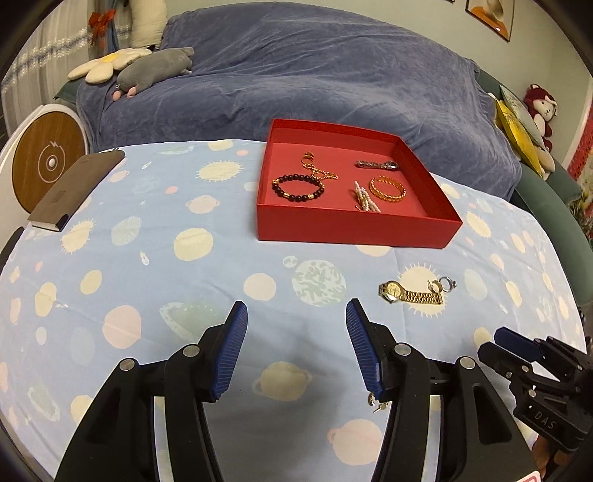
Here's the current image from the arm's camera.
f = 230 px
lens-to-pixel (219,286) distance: 20 cm
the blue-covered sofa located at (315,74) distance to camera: 84 cm
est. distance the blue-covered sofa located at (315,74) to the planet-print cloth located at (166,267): 107 cm
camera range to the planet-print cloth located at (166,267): 21 cm
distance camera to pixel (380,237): 24 cm
